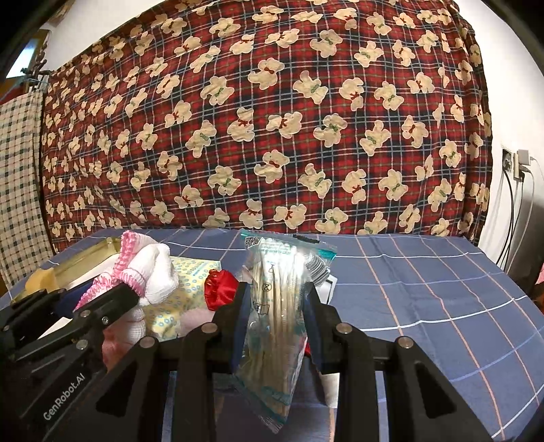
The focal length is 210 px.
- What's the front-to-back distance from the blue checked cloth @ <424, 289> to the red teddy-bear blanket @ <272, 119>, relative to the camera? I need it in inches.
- Just about 5.1 inches.
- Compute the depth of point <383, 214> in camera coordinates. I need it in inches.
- Point <383, 214> sits about 17.5 inches away.
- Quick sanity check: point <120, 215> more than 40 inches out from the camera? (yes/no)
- no
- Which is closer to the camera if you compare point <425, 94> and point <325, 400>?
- Should be point <325, 400>.
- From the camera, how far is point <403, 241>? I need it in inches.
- Depth: 16.3 inches.
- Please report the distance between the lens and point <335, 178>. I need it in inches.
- Somewhere near 17.0 inches.
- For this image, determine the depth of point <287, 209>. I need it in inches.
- The camera is 18.6 inches from point <287, 209>.
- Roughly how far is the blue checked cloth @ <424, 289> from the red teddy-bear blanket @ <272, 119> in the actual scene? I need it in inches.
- Around 16.5 inches, point to point.
